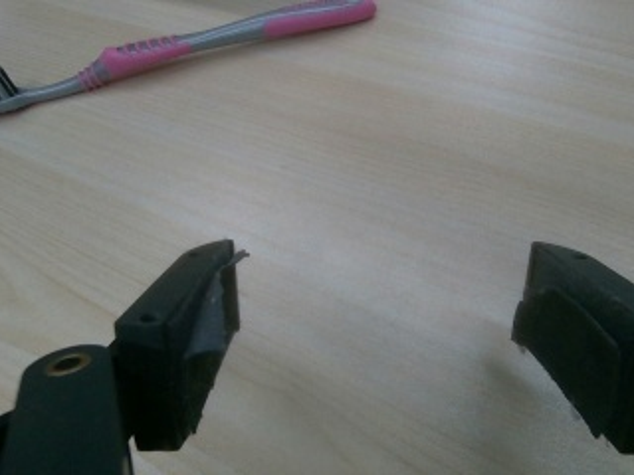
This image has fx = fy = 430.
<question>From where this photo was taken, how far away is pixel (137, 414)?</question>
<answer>Around 6.9 centimeters.</answer>
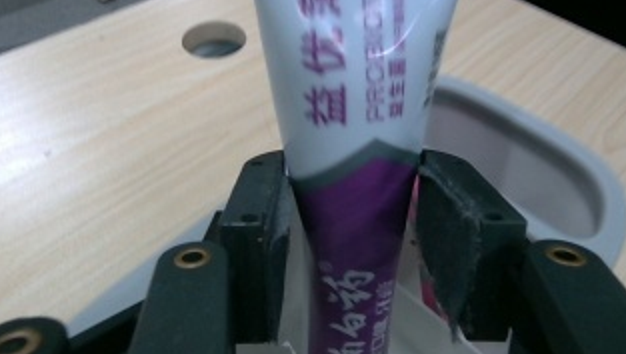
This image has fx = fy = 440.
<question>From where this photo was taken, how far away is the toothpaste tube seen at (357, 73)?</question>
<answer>Around 7.3 centimeters.</answer>
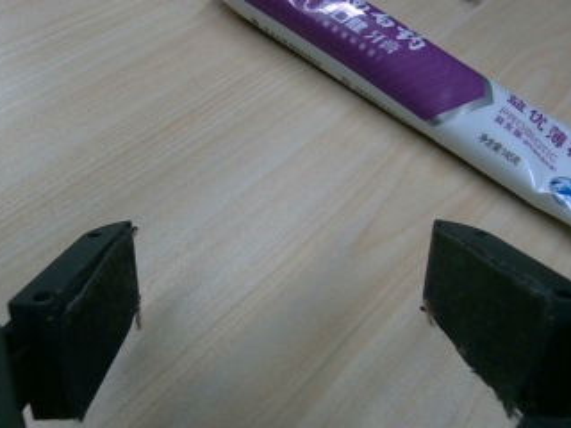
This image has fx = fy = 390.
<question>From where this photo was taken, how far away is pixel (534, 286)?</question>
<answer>Around 6.7 centimeters.</answer>
